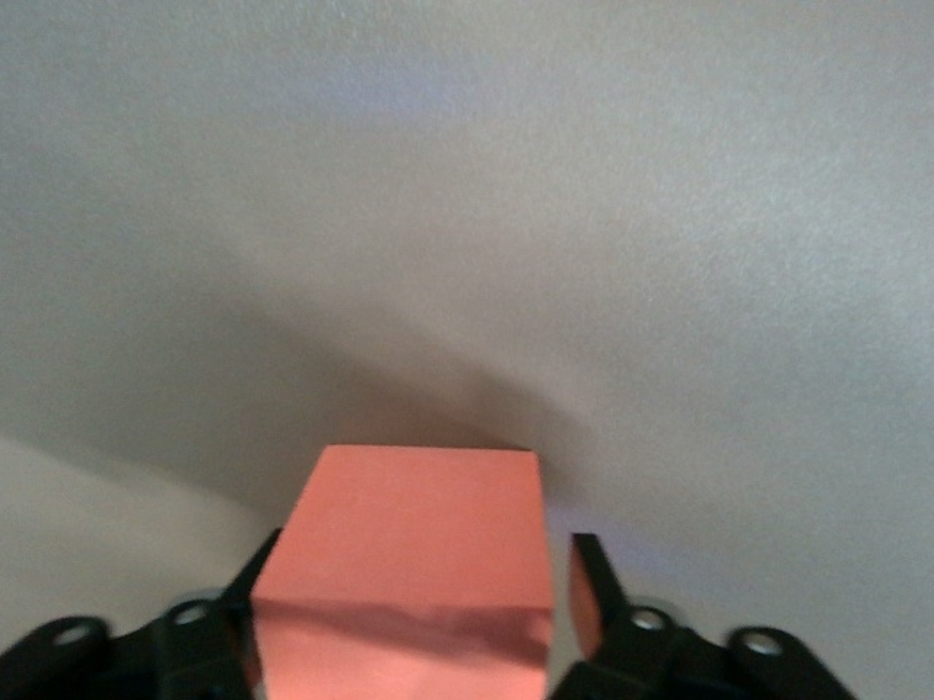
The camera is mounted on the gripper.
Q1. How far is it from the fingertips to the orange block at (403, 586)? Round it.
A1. 0.06 metres

